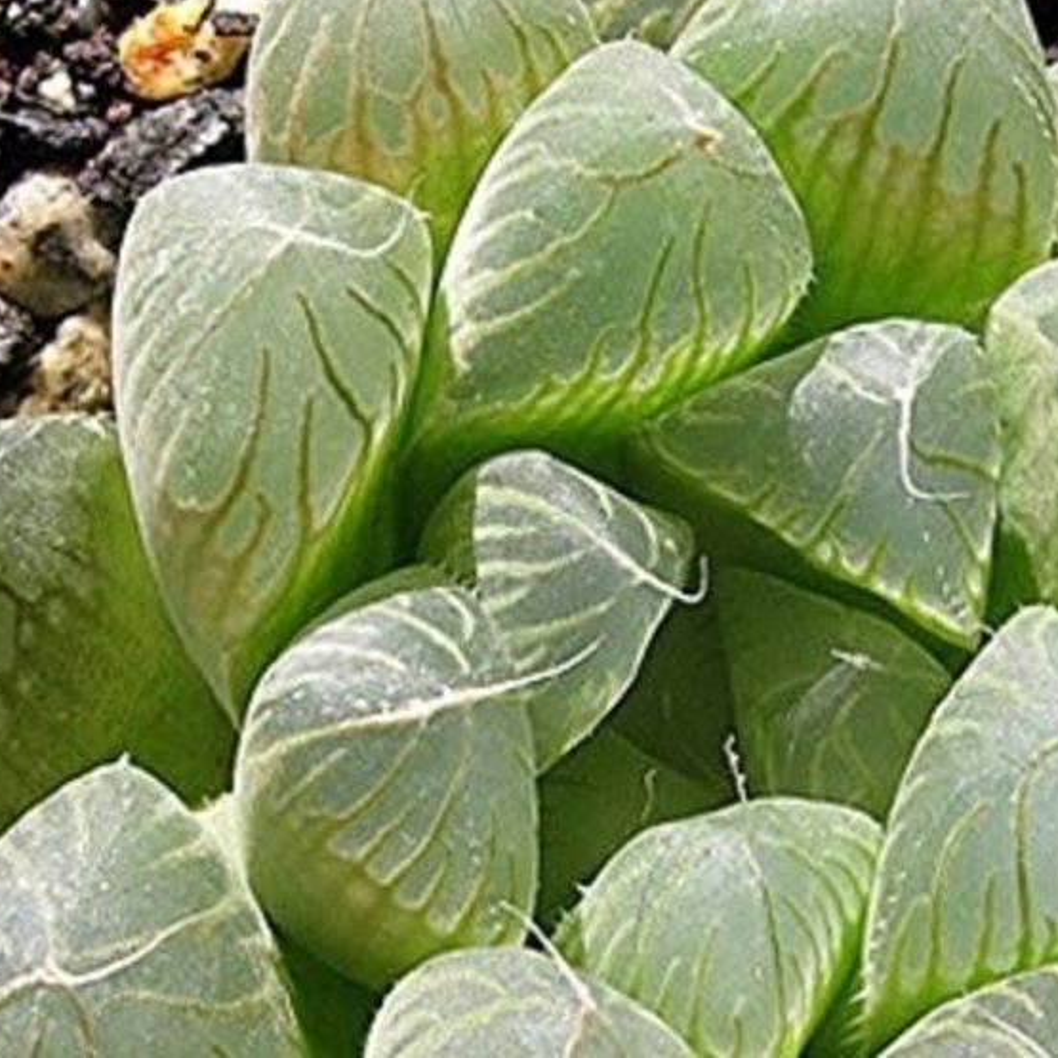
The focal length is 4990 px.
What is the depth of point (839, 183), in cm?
19.5
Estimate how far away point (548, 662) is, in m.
0.182
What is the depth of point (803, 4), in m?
0.192
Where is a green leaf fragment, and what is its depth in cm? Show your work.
Position in the image: (265, 393)
Edges: (235, 710), (284, 168)
Size in the image = √((284 - 235)² + (710 - 168)²) = 544 px
True size ≈ 2.0 cm
Distance from the camera = focal length · true size / size in the image = 4990 · 2.0 / 544 = 18.3 cm
